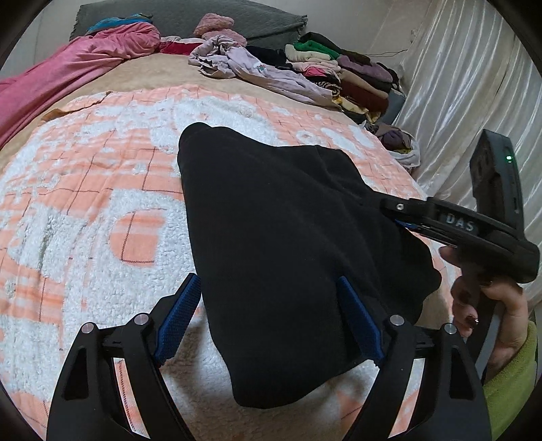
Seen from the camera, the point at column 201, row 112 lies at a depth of 329 millimetres.
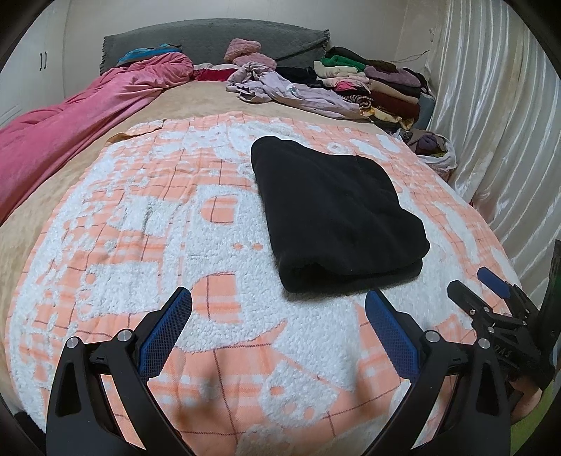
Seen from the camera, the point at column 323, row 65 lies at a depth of 1491 millimetres.
